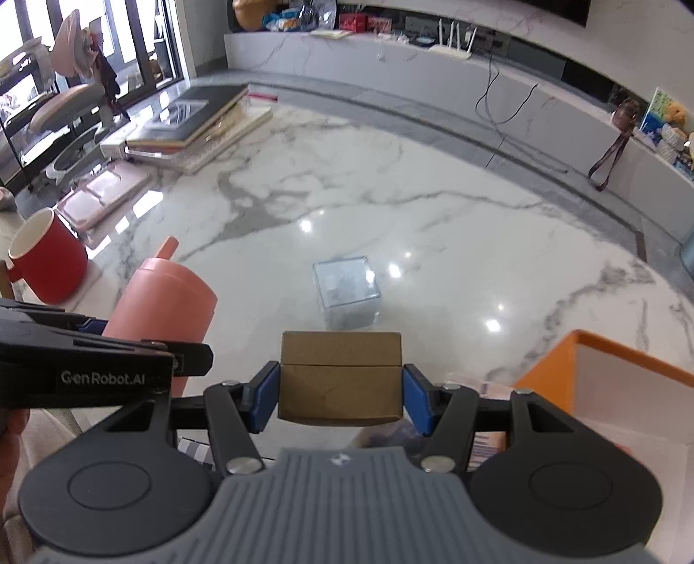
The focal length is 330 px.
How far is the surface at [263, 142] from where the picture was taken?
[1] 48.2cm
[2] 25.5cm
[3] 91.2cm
[1]
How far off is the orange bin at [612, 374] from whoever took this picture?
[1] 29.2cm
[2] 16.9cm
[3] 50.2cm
[2]
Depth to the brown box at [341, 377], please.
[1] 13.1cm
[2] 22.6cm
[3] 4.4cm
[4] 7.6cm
[1]
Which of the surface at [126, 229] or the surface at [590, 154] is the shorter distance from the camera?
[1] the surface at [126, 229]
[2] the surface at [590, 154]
[1]
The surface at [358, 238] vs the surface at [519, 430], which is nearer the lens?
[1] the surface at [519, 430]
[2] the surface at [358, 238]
[1]
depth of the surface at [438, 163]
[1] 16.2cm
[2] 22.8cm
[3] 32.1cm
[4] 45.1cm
[4]
